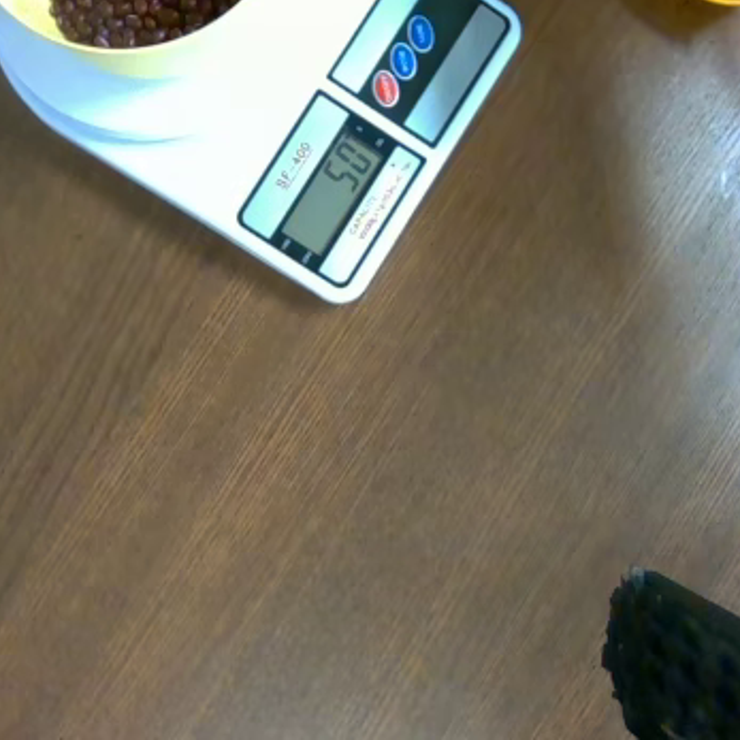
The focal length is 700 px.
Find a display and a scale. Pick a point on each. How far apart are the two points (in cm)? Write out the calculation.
Display: at (348, 167), depth ≈ 29.6 cm
Scale: at (291, 150), depth ≈ 29.4 cm
Difference across the image ≈ 2.5 cm
Depth difference = 29.6 - 29.4 = 0.2 cm
Straight-line distance = √(difference across the image² + depth difference²) = √(2.5² + 0.2²) = 2.5 cm
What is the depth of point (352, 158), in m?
0.296
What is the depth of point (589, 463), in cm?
30.1
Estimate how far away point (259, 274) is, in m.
0.312
